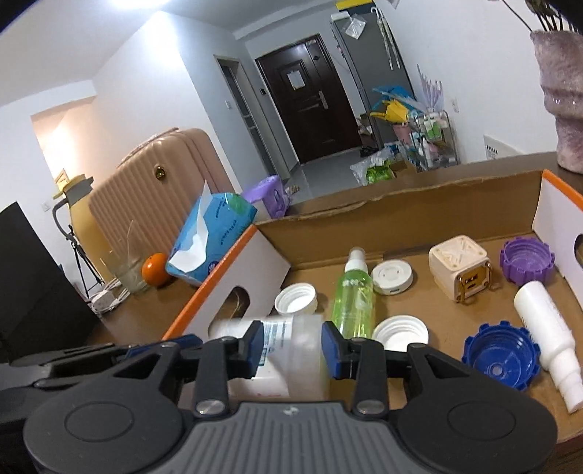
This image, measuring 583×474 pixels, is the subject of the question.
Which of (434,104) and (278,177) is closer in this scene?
(278,177)

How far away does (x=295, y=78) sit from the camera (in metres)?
4.045

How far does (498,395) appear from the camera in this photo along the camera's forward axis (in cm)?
4.6

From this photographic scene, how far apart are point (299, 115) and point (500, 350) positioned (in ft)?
15.604

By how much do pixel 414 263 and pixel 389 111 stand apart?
7.975ft

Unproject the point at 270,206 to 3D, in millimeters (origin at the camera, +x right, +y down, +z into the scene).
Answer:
(-35, -51, 451)

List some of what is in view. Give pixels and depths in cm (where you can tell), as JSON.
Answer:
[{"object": "blue cap", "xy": [500, 359], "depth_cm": 12.3}, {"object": "white bottle", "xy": [548, 328]}, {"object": "cream cube-shaped case", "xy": [460, 271], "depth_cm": 17.3}, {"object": "purple cap", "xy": [527, 260]}, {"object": "green spray bottle", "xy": [355, 295], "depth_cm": 20.8}]

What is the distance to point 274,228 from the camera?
1.005 feet

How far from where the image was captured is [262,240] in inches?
12.01

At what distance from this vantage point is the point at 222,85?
9.452ft

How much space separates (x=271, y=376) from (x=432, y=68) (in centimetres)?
210.6

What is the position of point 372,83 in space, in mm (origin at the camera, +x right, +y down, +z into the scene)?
(820, -1595, 2400)

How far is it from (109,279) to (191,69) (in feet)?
8.592

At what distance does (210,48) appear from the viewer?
2771 millimetres

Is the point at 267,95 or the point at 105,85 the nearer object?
the point at 105,85

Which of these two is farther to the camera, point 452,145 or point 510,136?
point 452,145

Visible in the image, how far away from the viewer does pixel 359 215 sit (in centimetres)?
26.7

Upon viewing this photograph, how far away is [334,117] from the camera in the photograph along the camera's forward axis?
4.259 meters
